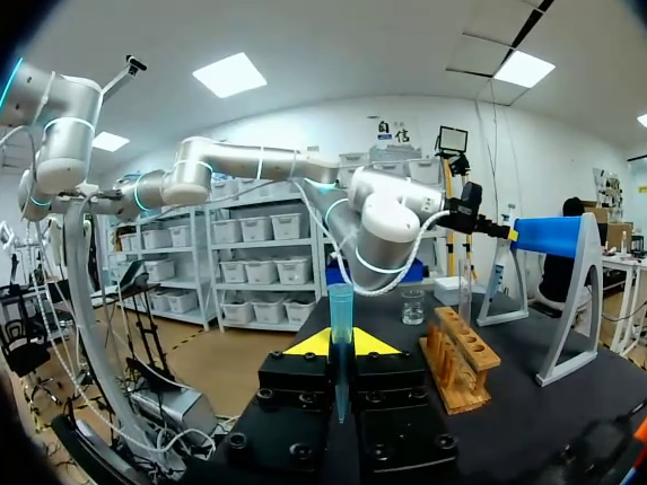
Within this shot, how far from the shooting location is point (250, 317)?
234.1cm

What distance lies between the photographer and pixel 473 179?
229.0 cm

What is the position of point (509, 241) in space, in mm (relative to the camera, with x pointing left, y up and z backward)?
(-414, 2, -414)

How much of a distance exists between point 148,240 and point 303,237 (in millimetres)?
2163

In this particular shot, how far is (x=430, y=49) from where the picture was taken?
1.452 meters

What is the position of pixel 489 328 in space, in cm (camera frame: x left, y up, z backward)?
(-40.3, -21.4, -45.2)

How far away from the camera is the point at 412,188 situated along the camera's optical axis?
442mm

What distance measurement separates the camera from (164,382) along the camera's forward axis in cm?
83.4

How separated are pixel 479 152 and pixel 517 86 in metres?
1.082

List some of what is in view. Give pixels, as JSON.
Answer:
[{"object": "test-tube rack", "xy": [457, 370]}]

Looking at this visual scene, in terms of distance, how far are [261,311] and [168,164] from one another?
2.750 meters

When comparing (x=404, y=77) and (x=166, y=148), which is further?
(x=166, y=148)

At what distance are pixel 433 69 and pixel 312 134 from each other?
157.2 cm

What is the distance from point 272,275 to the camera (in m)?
2.266

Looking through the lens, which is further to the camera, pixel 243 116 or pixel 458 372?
pixel 243 116

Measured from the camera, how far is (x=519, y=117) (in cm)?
207.5

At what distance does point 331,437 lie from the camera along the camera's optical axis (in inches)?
9.24

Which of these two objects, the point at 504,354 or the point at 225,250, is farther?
the point at 225,250
